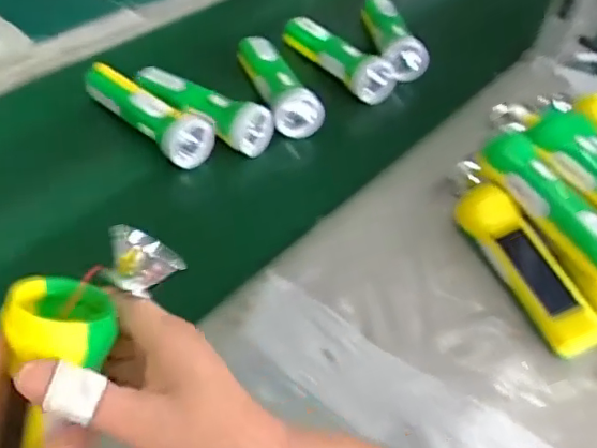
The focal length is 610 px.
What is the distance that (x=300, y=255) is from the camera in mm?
561

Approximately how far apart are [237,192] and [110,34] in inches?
11.94

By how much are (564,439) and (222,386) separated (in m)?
0.317

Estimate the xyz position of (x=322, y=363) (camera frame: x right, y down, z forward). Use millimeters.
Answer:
(18, 111, 491)

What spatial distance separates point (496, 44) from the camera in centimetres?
126.1

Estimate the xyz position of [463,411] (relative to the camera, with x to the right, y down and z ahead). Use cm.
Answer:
(12.6, 14.4, 48.4)

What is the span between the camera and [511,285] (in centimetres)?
55.3

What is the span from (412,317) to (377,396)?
0.275ft

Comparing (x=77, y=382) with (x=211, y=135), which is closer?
(x=77, y=382)

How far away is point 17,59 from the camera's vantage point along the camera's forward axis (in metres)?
0.731

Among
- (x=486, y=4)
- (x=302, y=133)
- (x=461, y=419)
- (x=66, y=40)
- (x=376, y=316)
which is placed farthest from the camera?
(x=486, y=4)

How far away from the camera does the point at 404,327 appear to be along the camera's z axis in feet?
1.725

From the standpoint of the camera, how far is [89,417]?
265 mm

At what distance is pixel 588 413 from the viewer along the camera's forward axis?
0.501 meters

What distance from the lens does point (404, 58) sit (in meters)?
0.782

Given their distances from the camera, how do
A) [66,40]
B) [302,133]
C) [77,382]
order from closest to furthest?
[77,382], [302,133], [66,40]

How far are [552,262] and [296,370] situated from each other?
0.801 ft

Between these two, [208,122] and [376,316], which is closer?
[376,316]

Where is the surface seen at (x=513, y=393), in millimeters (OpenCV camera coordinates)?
(169, 133, 498)

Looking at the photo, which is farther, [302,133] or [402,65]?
[402,65]

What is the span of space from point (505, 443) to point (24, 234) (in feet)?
1.698

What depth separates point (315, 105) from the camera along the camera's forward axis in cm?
68.6

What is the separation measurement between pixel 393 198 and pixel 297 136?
14.1 centimetres
